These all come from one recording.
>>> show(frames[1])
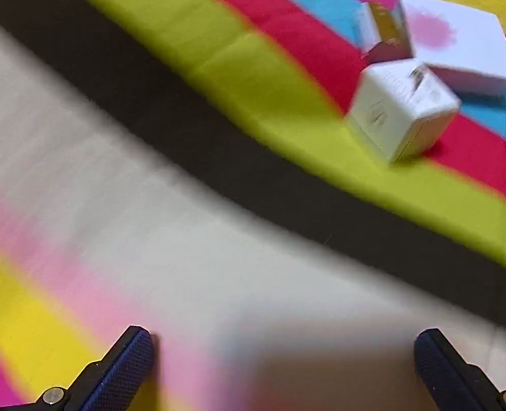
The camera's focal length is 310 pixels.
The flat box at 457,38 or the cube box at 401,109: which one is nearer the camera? cube box
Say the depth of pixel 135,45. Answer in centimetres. 12.8
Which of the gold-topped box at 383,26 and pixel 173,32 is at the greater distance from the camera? gold-topped box at 383,26
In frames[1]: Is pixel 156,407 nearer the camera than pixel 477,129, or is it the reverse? pixel 156,407
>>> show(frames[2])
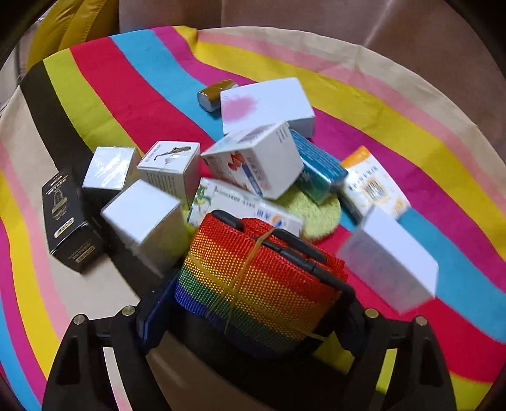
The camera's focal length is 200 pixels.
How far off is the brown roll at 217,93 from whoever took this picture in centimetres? 18.4
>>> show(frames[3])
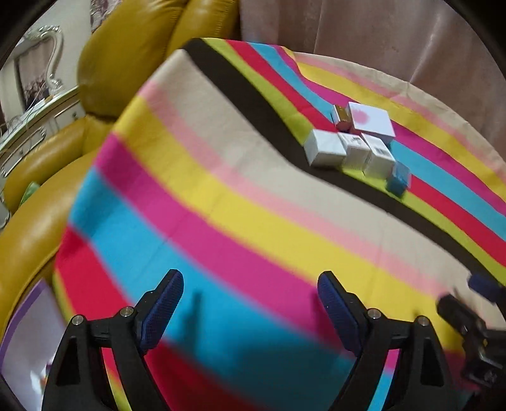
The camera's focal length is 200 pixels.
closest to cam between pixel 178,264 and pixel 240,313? pixel 240,313
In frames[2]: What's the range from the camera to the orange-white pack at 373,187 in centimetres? 15.0
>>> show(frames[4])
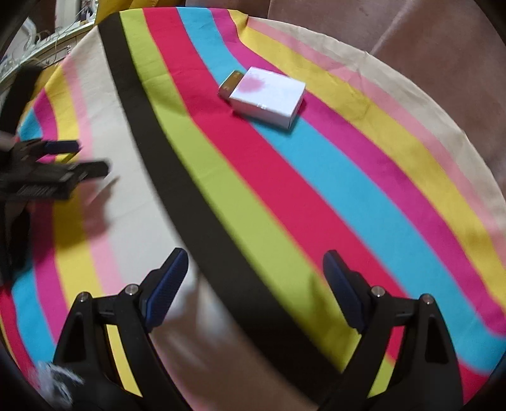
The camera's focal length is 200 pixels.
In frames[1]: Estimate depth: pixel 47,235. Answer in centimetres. 12.3
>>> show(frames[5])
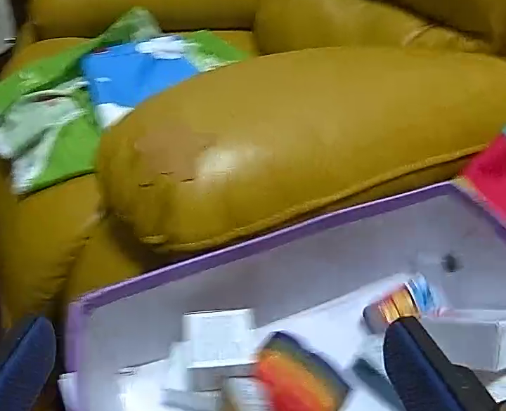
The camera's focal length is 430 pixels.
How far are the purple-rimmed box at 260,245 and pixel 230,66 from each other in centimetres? 17.2
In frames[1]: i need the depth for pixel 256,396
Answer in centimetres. 9.7
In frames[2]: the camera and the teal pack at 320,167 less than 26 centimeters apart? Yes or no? Yes.
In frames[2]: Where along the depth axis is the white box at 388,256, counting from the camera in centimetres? 10.8
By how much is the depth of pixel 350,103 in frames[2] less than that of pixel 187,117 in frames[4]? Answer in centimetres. 3.8
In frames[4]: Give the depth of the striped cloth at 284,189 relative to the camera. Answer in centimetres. 17.7
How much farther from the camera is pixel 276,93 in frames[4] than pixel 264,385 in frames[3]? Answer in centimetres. 10.1
